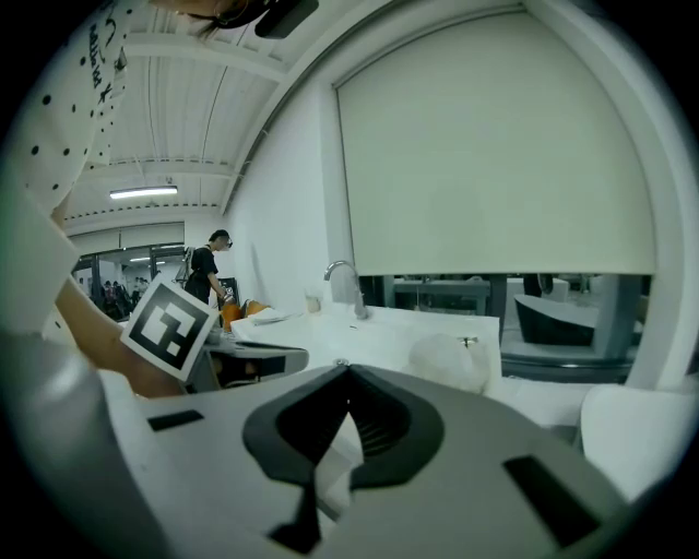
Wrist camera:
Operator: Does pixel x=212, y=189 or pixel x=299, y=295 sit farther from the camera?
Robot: Pixel x=212, y=189 is the more distant one.
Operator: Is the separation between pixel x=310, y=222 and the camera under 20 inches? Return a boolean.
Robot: false
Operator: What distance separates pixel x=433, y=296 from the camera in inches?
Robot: Roughly 49.2 inches from the viewpoint.
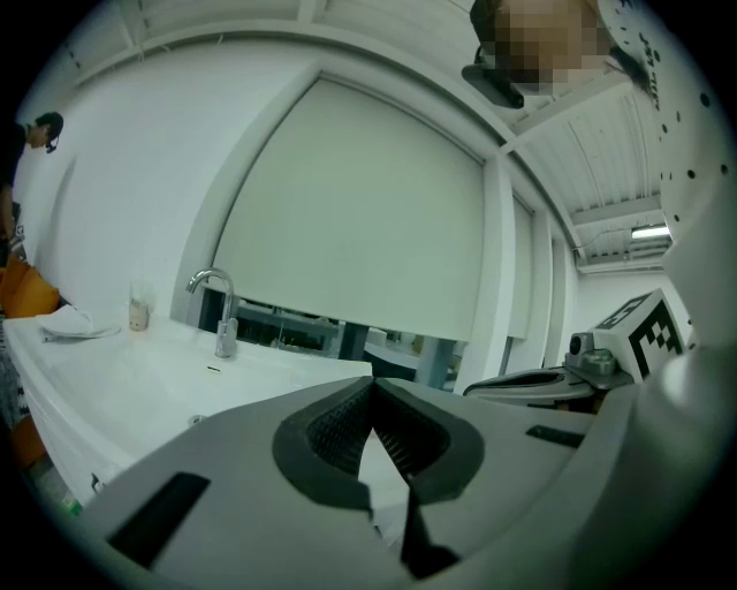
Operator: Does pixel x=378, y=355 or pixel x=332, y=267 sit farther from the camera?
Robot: Pixel x=378, y=355 is the more distant one.
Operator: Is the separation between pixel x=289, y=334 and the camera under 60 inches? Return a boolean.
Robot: true
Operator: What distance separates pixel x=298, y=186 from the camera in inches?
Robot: Roughly 28.2 inches from the viewpoint.
